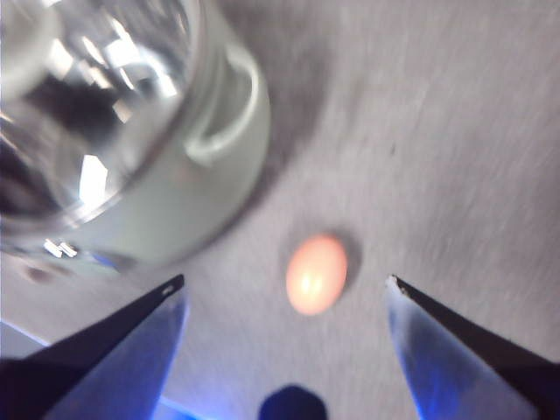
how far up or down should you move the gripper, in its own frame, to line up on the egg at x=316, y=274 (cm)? Go 7.4 cm down.
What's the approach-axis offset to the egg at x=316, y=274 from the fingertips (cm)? 13.1 cm ahead.
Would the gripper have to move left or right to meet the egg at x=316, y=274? Right, I think.
